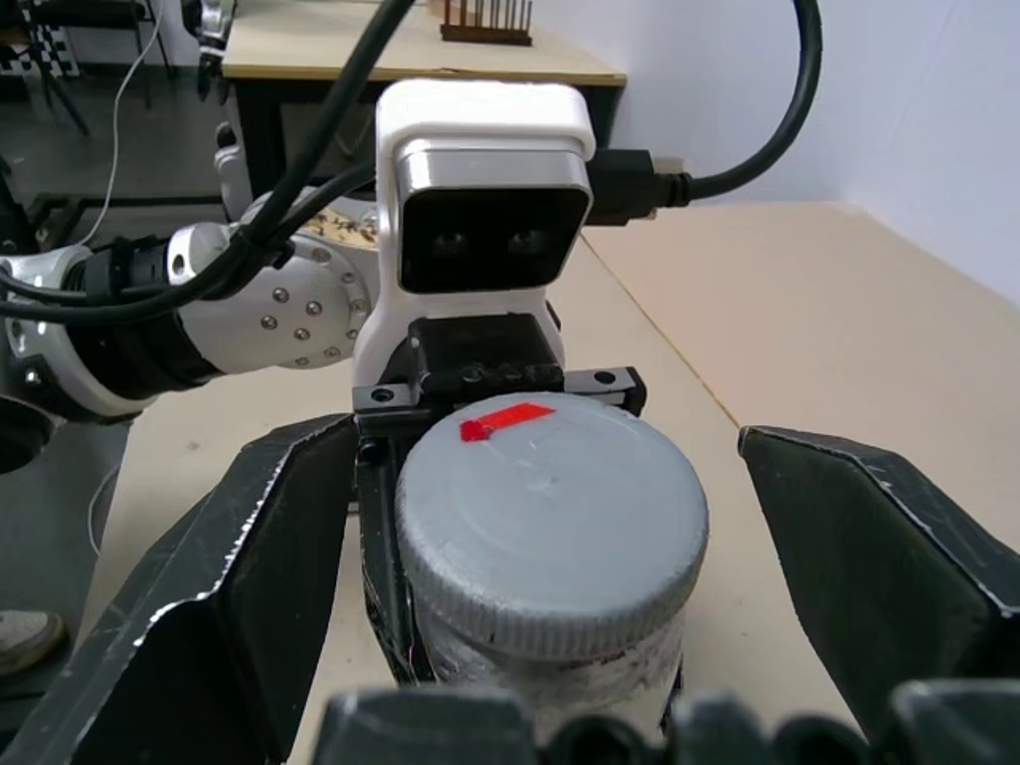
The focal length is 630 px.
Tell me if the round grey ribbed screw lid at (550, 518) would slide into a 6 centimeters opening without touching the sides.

Yes

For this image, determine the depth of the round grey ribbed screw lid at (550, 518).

~8.8 centimeters

